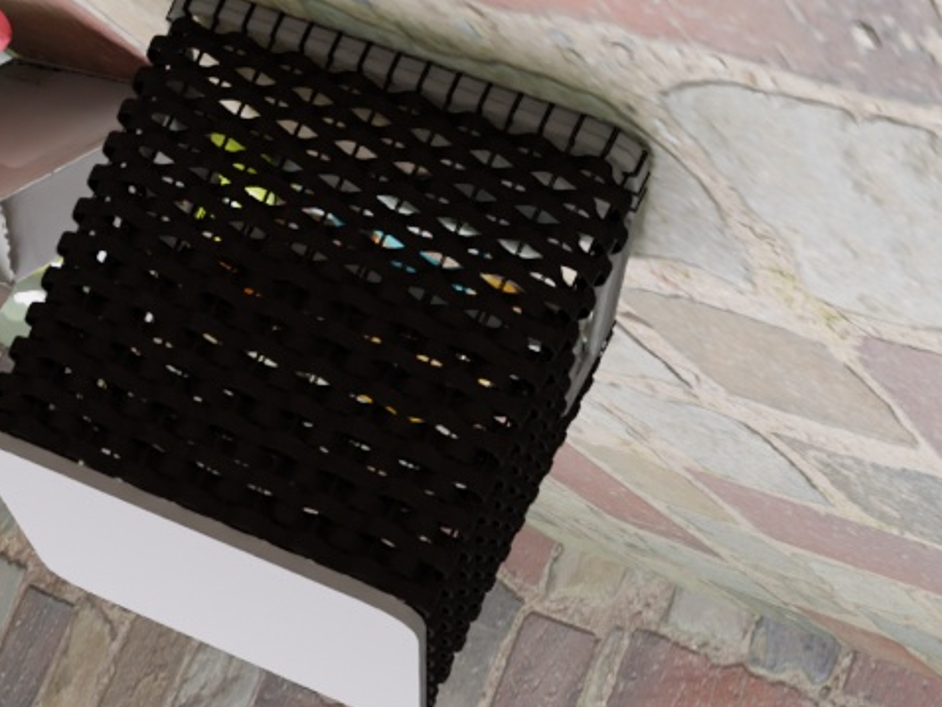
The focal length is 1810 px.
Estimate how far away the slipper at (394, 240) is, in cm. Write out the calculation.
Edge pixels: (248, 188), (592, 242)
Actual size parallel to the image plane ≈ 21.3 cm
Apparent size = √((592 - 248)² + (242 - 188)²) = 348 px
Depth = focal length · actual size / apparent size = 1810 · 21.3 / 348 = 110.8 cm
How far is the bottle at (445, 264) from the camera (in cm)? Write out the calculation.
Edge pixels: (371, 232), (516, 295)
Actual size parallel to the image plane ≈ 10.4 cm
Apparent size = √((516 - 371)² + (295 - 232)²) = 158 px
Depth = focal length · actual size / apparent size = 1810 · 10.4 / 158 = 119.1 cm
